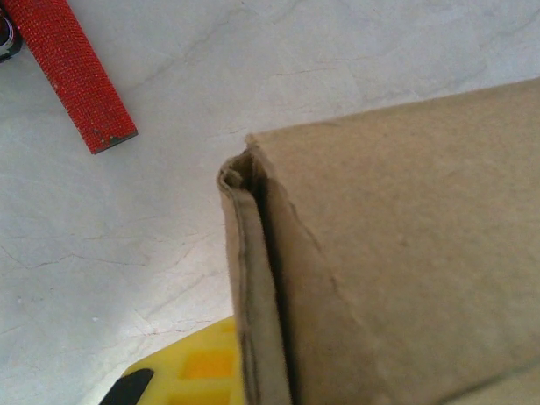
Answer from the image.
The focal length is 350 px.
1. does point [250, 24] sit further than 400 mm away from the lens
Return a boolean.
false
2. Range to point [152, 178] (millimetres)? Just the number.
295
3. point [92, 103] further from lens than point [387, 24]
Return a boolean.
false
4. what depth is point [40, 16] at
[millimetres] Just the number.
222
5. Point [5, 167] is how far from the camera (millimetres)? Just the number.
263
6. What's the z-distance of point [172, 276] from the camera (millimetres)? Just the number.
314
